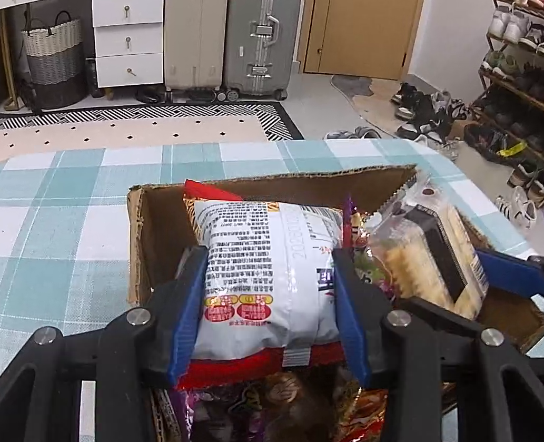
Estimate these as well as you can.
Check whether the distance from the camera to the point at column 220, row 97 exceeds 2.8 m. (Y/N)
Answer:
N.
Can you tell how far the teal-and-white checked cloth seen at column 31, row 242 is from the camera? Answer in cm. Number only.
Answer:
32.4
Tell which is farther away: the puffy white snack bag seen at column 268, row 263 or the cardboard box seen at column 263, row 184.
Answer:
cardboard box
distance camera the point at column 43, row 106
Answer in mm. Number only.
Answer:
1704
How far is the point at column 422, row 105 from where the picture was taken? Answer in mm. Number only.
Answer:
2291
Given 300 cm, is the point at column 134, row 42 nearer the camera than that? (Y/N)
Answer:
Y.
